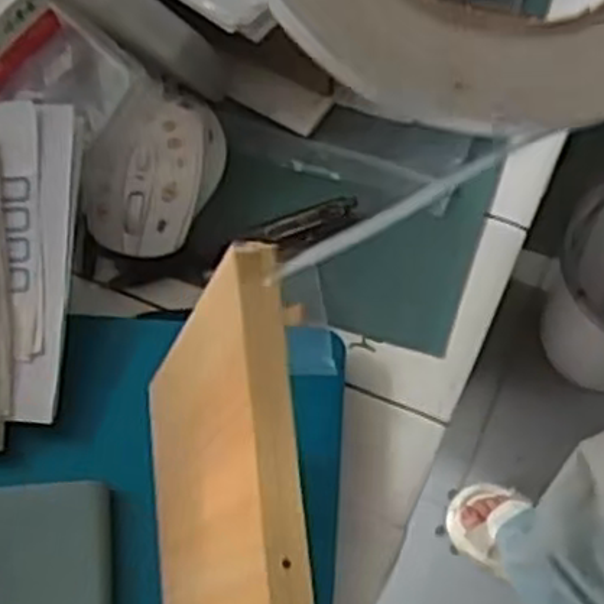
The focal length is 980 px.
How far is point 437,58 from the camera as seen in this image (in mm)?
199

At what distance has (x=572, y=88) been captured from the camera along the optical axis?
20.5cm

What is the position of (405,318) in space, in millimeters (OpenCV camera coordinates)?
(53, 9, 496)

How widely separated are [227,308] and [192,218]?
227mm

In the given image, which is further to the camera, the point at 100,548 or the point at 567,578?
the point at 567,578

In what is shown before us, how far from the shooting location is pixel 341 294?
503 mm

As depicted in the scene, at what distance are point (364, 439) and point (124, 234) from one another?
0.160 m

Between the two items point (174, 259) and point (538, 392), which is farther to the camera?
point (538, 392)

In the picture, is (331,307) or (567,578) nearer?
(331,307)

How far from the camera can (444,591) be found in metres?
1.157

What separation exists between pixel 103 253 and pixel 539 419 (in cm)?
82.6

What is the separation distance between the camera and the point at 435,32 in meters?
0.200

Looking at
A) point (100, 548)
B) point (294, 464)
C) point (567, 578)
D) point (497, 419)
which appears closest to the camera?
point (294, 464)

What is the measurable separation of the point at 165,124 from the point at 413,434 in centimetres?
20.2

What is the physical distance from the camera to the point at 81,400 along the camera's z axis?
466mm

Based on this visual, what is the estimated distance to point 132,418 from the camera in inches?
18.25

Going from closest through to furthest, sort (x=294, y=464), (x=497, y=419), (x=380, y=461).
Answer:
(x=294, y=464) → (x=380, y=461) → (x=497, y=419)

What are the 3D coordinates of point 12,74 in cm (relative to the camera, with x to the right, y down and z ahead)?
(-14.1, -11.0, 48.6)

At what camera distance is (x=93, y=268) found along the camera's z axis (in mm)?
522

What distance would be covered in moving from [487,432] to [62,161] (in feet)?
2.800

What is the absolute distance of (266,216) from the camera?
0.517m

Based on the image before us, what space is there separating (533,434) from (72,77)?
34.67 inches

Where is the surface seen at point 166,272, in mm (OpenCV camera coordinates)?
(-70, -15, 513)
